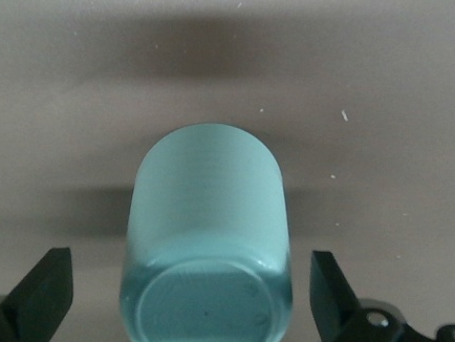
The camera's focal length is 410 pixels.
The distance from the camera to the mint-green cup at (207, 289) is 12 cm.
